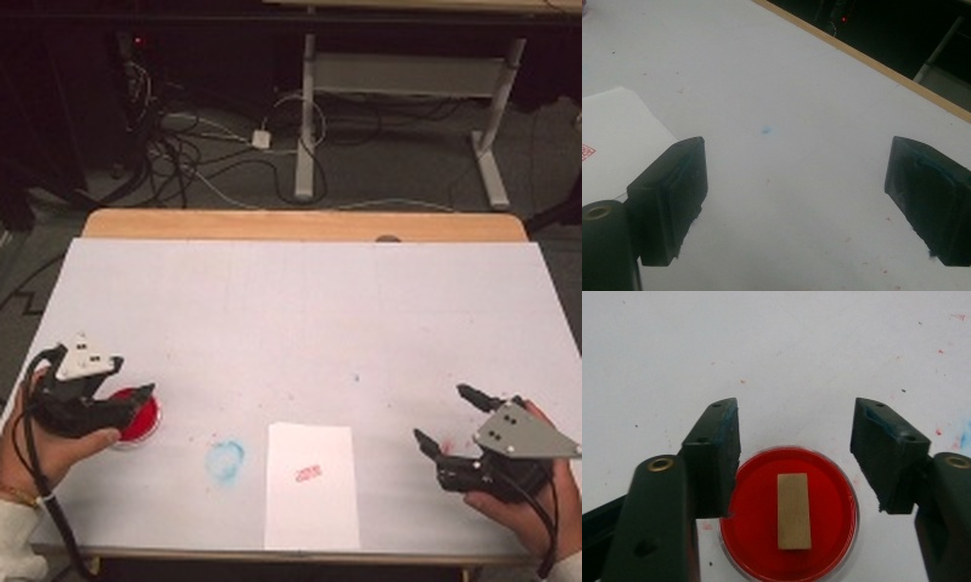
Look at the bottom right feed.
**width of the small wooden stamp at 792,509? Use centimetres. Number only.**
1.4

**What's the overall length of the small wooden stamp at 792,509? Use centimetres. Number only.**
3.5

